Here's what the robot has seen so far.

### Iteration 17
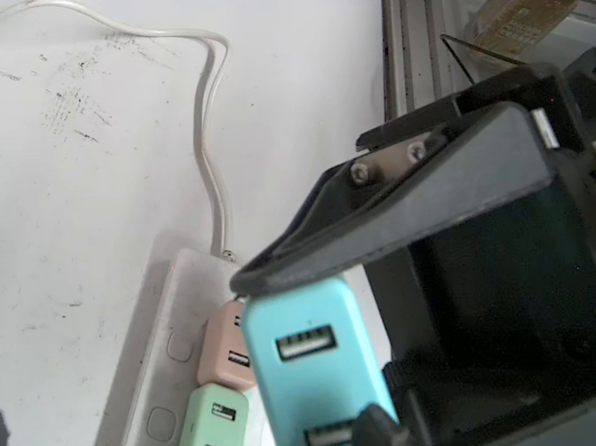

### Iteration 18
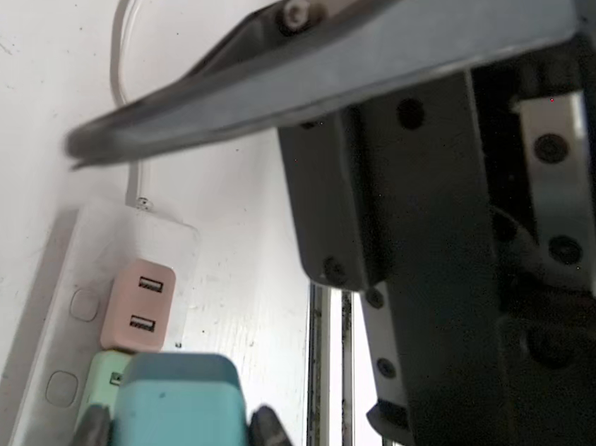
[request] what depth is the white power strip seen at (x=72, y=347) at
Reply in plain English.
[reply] Roughly 9.9 in.
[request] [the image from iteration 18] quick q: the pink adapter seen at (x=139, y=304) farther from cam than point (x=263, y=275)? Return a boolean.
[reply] false
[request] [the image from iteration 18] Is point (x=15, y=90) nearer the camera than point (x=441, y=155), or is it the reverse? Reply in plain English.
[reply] Point (x=441, y=155), it seems.
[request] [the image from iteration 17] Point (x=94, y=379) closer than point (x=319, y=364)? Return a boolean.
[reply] false
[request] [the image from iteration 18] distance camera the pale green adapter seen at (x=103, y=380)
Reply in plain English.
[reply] 8.5 in from the camera.
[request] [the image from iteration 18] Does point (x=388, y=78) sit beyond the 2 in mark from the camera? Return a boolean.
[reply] true
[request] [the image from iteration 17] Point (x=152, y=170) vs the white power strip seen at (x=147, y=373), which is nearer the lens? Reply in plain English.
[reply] The white power strip seen at (x=147, y=373), by the look of it.
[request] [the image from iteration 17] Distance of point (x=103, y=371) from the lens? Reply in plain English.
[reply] I'd say 12.0 in.
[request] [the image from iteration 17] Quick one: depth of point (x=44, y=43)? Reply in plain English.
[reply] Close to 14.5 in.
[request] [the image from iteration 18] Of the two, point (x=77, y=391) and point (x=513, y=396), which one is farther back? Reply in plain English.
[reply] Point (x=77, y=391).
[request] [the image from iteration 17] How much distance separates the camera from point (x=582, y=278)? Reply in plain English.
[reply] Depth: 5.5 in.
